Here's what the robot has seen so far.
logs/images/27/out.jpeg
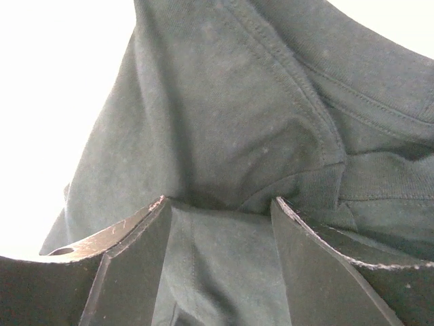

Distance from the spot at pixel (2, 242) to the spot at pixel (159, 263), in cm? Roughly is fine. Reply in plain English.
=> 24 cm or so.
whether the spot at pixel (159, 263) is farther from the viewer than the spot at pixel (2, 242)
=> No.
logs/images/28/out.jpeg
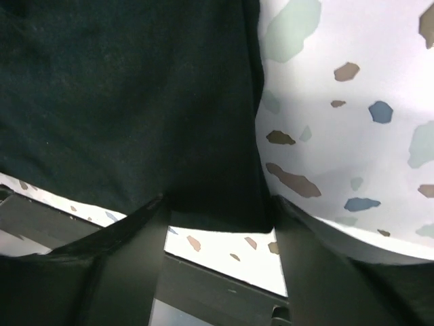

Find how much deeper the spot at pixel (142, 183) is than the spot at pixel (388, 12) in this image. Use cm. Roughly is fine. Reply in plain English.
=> The spot at pixel (142, 183) is farther by 10 cm.
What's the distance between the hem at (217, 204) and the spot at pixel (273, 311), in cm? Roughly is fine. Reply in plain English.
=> That's roughly 13 cm.
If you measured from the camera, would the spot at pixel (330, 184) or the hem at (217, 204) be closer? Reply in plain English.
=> The closer one is the spot at pixel (330, 184).
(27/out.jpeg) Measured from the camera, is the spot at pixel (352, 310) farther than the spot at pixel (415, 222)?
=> No.
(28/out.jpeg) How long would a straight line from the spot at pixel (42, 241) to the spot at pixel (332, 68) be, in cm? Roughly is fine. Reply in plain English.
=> Just about 45 cm.
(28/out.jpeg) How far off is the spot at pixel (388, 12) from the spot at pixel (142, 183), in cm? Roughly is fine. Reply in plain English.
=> roughly 16 cm
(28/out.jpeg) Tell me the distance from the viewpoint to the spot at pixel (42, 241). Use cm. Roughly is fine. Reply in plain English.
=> About 39 cm from the camera.
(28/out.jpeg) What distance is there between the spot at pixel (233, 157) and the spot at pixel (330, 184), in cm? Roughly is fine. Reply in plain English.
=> Best guess: 5 cm.
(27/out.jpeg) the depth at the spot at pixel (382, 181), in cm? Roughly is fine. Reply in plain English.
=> Roughly 11 cm from the viewpoint.
